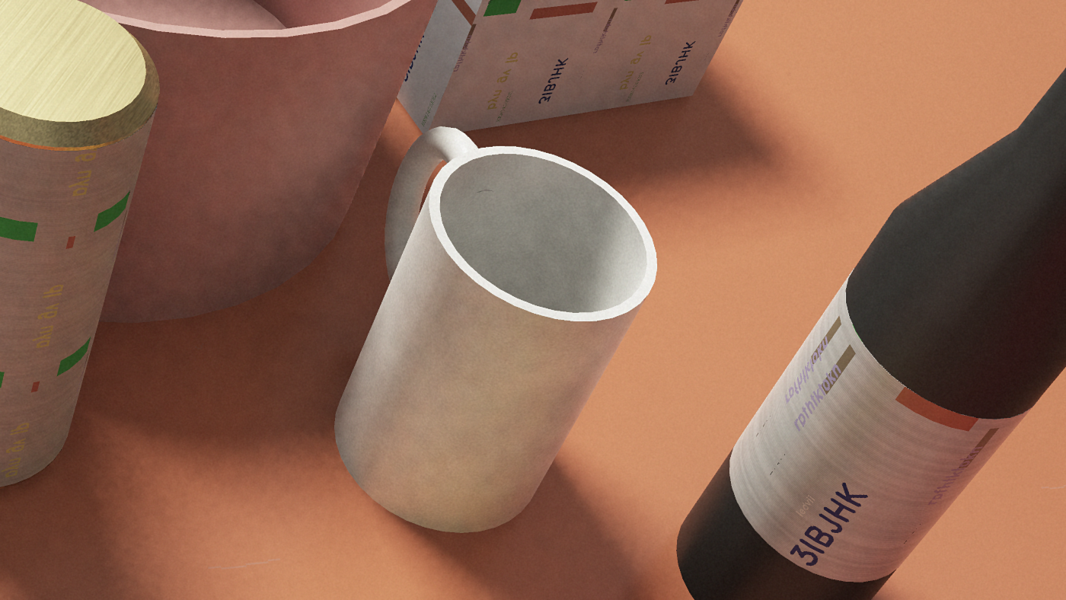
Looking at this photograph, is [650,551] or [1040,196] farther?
[650,551]

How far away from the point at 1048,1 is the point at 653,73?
29.4 cm

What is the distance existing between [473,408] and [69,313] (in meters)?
0.113

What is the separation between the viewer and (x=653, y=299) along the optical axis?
2.064 ft

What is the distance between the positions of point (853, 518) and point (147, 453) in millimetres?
199

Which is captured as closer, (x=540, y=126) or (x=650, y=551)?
(x=650, y=551)

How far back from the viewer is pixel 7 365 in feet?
1.441

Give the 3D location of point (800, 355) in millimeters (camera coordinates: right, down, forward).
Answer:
(75, 16, 497)

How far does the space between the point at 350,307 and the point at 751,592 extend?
0.157 m

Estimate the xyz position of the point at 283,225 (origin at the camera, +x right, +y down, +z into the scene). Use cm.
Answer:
(-7.6, -2.3, 54.0)

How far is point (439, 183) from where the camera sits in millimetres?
483

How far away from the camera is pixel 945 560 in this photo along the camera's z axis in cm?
59.0

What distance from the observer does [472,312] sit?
467 millimetres

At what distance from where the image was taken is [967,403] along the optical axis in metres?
0.457

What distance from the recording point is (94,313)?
45.0 cm

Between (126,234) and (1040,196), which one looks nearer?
(1040,196)

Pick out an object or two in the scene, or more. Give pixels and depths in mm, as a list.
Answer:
- mug (475,352): 474 mm

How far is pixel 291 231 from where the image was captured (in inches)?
21.54
